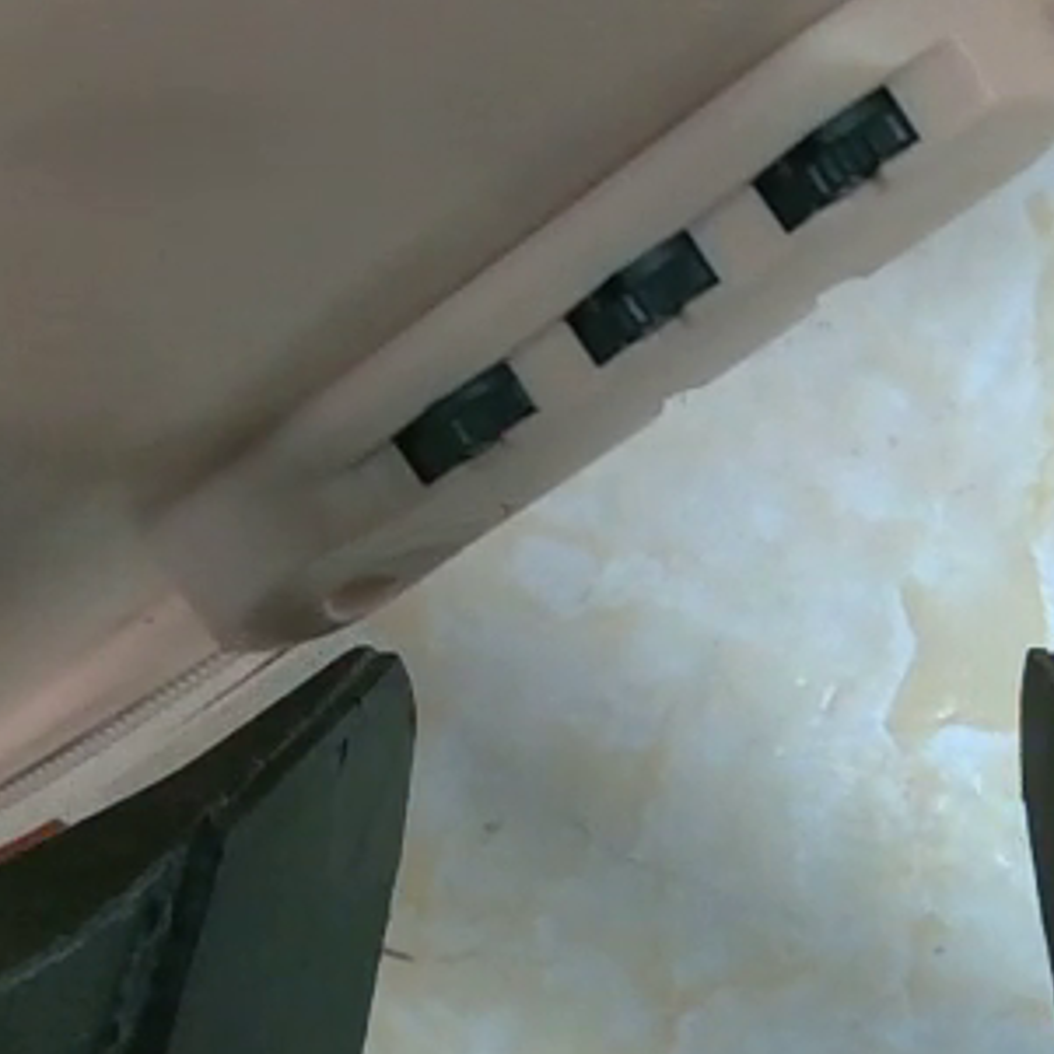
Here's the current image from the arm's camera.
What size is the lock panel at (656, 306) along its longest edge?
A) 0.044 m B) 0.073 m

B) 0.073 m

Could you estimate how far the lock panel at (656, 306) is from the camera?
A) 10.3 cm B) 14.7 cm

A) 10.3 cm

